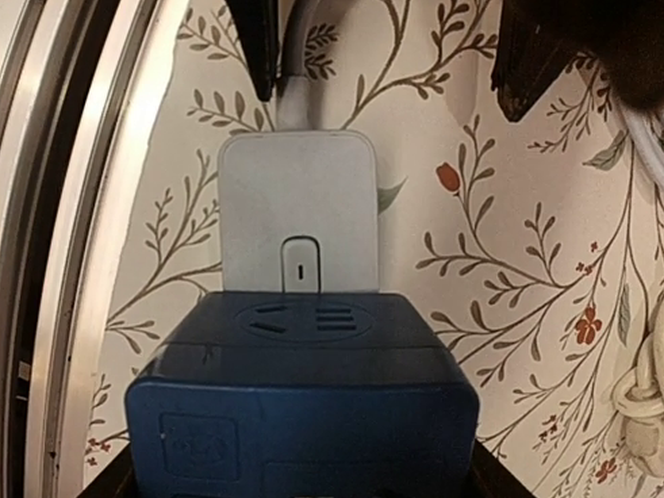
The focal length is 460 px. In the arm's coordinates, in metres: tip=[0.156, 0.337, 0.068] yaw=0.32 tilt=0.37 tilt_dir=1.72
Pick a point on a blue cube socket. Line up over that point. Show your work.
Blue cube socket: at (288, 416)
Spot straight below the gripper: (298, 449)
Error right in the image ~ -0.003 m
Error up in the image ~ 0.023 m
Image right, in the arm's axes = (cos(yaw), sin(yaw)) = (cos(0.32), sin(0.32)) = (0.949, 0.315)
Image up, in the arm's axes = (-sin(yaw), cos(yaw)) = (-0.315, 0.949)
Move = error right * image right + error up * image up = -0.003 * (0.949, 0.315) + 0.023 * (-0.315, 0.949) = (-0.010, 0.021) m
New position = tip + move = (0.156, 0.337) + (-0.010, 0.021) = (0.146, 0.358) m
Length of the move = sqrt((-0.010)**2 + 0.021**2) = 0.023 m
Lined up to begin with (within 0.02 m)? 0.023 >= 0.02, so no
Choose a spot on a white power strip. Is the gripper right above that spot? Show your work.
White power strip: at (298, 192)
Spot straight below the gripper: (298, 449)
Error right in the image ~ 0.004 m
Error up in the image ~ 0.054 m
Image right, in the arm's axes = (cos(yaw), sin(yaw)) = (cos(0.32), sin(0.32)) = (0.949, 0.315)
Image up, in the arm's axes = (-sin(yaw), cos(yaw)) = (-0.315, 0.949)
Move = error right * image right + error up * image up = 0.004 * (0.949, 0.315) + 0.054 * (-0.315, 0.949) = (-0.013, 0.053) m
New position = tip + move = (0.156, 0.337) + (-0.013, 0.053) = (0.143, 0.390) m
Length of the move = sqrt((-0.013)**2 + 0.053**2) = 0.055 m
Lined up (within 0.02 m)? 0.055 >= 0.02, so no
